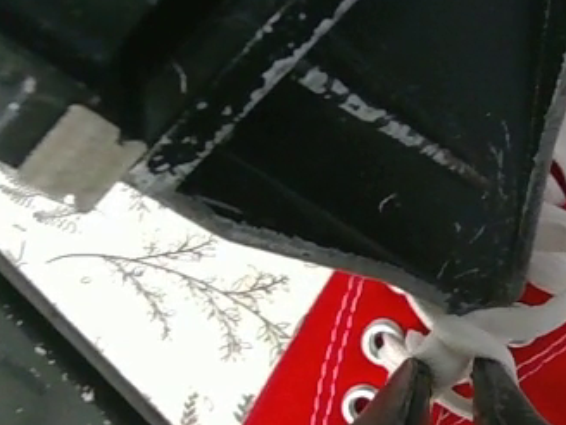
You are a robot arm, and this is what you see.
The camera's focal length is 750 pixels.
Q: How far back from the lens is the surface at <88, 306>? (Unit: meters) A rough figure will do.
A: 0.27 m
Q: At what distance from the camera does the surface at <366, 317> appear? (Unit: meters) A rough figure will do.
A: 0.16 m
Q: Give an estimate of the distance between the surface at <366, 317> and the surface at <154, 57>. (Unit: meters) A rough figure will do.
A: 0.10 m
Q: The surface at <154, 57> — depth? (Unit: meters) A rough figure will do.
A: 0.08 m
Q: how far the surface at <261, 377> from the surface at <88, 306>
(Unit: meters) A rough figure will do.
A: 0.07 m
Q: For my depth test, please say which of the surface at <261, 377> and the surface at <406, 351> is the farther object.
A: the surface at <261, 377>
